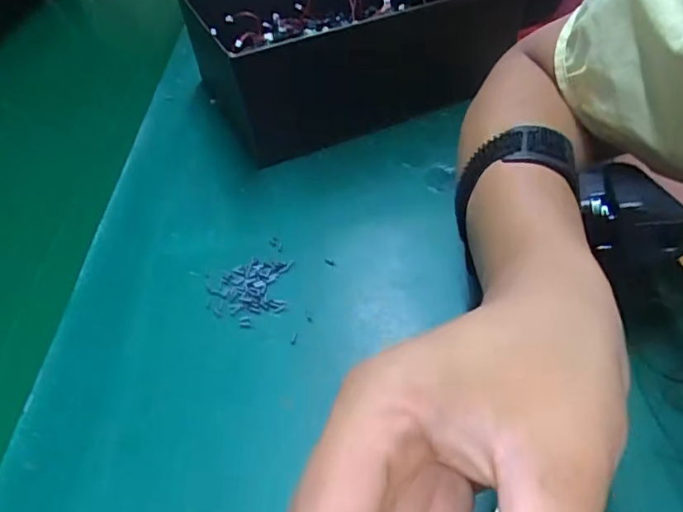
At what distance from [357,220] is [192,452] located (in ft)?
0.561

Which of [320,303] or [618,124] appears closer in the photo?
[618,124]

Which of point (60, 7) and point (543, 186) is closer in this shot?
point (543, 186)

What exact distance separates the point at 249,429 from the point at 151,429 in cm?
4.8

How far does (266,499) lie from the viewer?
241 mm

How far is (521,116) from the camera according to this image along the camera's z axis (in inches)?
12.37

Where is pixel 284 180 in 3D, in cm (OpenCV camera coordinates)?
(-4.0, -5.4, 39.6)

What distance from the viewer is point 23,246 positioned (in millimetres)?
1143

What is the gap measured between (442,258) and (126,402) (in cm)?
18.5

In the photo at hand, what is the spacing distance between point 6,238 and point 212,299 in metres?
1.013

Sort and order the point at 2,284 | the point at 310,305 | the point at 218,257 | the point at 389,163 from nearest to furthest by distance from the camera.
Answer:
the point at 310,305 < the point at 218,257 < the point at 389,163 < the point at 2,284

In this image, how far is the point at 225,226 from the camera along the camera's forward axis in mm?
372

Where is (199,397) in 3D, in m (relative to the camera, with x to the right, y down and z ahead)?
(-0.070, 0.070, 0.281)

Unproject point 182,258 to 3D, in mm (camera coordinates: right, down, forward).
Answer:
(-100, 2, 355)

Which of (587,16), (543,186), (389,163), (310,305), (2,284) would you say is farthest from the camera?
(2,284)

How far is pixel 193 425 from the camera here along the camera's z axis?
0.888 ft

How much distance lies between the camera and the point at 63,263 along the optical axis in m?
1.223

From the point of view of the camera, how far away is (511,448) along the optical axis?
133 millimetres

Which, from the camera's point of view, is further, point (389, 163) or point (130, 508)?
point (389, 163)

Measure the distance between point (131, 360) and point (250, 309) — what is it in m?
0.067

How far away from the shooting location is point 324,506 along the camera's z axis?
0.121 meters

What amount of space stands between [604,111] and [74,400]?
29.7 centimetres

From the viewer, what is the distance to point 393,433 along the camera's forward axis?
131 mm
